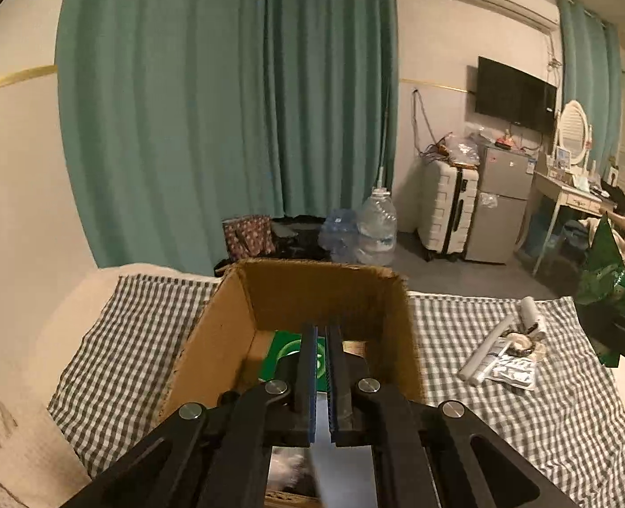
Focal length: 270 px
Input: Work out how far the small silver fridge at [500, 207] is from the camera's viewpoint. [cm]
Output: 137.4 cm.
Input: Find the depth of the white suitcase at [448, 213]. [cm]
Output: 146.9 cm.
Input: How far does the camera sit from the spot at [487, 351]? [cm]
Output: 35.2 cm.
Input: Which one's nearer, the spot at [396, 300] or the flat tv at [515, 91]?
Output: The spot at [396, 300].
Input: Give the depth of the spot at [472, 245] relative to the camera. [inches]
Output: 60.8 in.
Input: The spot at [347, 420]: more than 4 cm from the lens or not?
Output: Yep.
